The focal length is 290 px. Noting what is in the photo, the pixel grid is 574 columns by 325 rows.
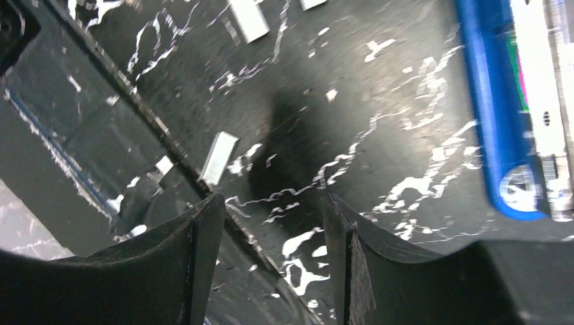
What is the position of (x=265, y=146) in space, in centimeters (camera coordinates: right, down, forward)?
(-1.4, -1.2, 18.2)

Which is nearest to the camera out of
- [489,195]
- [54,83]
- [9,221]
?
[489,195]

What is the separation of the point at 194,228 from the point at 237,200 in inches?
3.63

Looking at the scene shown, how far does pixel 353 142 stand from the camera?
0.174 meters

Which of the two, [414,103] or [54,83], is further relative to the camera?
[54,83]

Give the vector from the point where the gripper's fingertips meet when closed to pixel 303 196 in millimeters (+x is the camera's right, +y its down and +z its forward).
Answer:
(18, 2, 37)

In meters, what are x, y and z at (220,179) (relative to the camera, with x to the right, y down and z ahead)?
(-0.044, 0.009, 0.191)

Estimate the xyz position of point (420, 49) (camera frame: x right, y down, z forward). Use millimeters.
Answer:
(71, -63, 157)

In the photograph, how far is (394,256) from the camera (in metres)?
0.068

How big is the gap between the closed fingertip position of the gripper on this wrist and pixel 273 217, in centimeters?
4.6

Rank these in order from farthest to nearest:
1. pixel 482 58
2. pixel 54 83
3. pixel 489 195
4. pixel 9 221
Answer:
pixel 9 221, pixel 54 83, pixel 489 195, pixel 482 58

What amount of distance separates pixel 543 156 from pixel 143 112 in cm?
22.4

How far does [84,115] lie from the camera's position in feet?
0.649

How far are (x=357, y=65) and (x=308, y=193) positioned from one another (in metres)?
0.081

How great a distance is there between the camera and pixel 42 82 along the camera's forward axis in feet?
0.644

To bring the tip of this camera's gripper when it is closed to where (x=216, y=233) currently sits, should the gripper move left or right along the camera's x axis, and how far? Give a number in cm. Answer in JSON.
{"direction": "left", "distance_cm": 2.5}

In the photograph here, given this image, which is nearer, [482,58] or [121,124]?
[482,58]

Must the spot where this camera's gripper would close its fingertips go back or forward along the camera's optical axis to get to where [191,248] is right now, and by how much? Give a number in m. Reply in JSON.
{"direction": "back", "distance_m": 0.052}

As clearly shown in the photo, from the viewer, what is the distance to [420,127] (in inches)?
6.55

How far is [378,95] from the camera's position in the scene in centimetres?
16.5

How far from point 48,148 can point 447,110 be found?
0.855 ft

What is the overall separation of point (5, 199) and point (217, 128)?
0.590ft

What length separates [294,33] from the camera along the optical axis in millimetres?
164

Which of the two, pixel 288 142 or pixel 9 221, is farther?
pixel 9 221

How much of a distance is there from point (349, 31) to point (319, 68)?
25 mm

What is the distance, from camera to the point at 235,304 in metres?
0.216

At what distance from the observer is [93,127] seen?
199 millimetres
